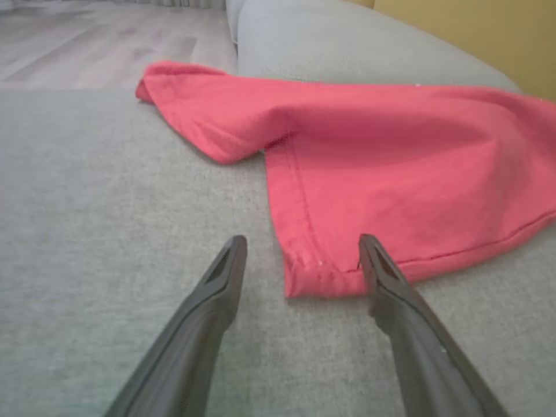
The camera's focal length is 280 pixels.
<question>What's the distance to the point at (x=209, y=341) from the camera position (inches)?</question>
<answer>~2.7 in</answer>
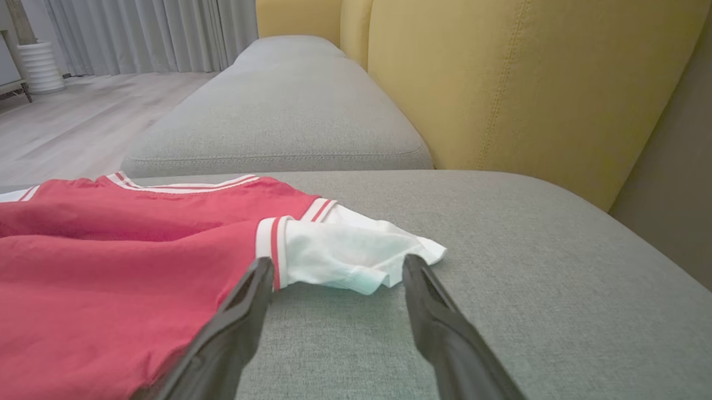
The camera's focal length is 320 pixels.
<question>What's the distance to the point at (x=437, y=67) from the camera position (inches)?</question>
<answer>~26.2 in</answer>
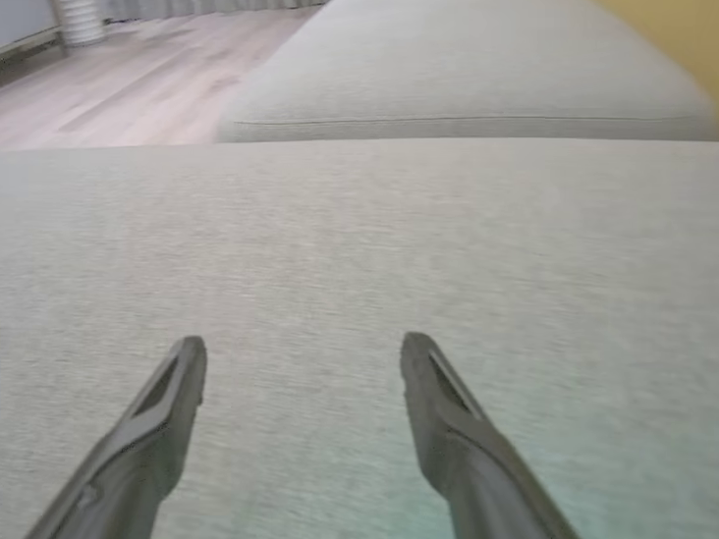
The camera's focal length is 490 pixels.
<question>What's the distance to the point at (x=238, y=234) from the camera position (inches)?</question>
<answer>~9.5 in</answer>
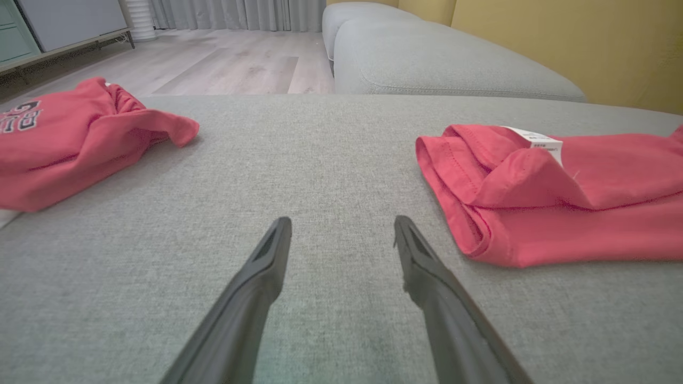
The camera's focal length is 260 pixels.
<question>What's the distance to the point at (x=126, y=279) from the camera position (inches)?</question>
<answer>~5.2 in</answer>
